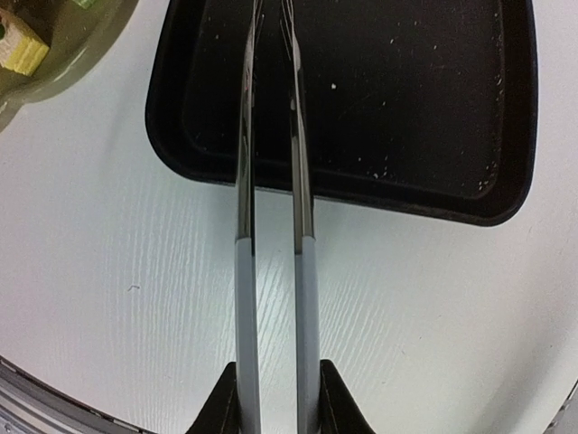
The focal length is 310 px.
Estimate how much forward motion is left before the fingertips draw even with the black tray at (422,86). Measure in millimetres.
~128 mm.
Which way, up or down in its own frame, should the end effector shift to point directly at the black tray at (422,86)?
Up.
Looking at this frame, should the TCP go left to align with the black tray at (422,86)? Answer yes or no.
No.
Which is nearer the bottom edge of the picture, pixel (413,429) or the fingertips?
Pixel (413,429).
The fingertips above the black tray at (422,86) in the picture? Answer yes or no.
No.
